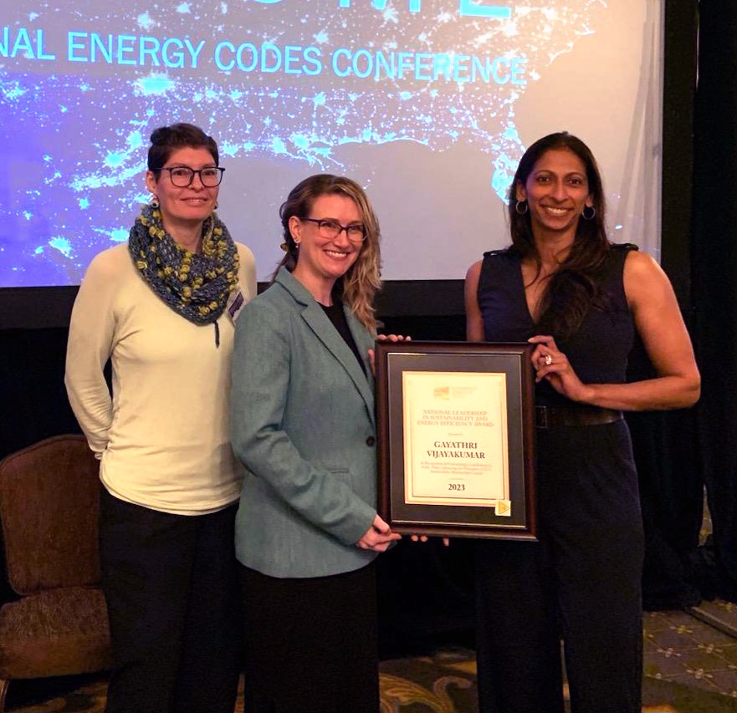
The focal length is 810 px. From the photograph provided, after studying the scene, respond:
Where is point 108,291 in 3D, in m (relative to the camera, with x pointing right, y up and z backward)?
(-0.61, 0.15, -1.88)

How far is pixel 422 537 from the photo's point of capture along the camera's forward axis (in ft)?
5.96

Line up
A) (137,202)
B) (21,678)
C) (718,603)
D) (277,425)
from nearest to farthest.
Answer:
(277,425)
(21,678)
(137,202)
(718,603)

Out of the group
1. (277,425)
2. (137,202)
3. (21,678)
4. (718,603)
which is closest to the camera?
(277,425)

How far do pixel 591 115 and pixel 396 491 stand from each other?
85.1 inches

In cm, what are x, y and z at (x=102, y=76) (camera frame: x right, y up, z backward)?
(-90, 95, -273)

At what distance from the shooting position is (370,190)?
3.10m

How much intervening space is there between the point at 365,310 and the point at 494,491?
50 centimetres

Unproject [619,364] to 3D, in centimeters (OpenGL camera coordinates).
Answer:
(61, -2, -196)

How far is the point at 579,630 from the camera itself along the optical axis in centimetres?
193

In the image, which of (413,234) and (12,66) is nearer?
(12,66)

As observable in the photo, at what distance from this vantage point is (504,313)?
203 cm

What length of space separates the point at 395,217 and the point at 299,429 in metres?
1.61

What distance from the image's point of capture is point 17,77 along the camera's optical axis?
2.64 meters

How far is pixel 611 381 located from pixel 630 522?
13.3 inches

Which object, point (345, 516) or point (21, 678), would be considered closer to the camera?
point (345, 516)

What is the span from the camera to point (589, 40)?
3270 millimetres

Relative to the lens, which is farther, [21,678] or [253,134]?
[253,134]

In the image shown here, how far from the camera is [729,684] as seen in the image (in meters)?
2.91

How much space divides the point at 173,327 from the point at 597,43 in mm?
2314

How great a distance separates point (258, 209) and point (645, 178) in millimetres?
1644

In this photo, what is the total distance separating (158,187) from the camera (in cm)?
192

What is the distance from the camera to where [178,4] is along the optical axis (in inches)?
110
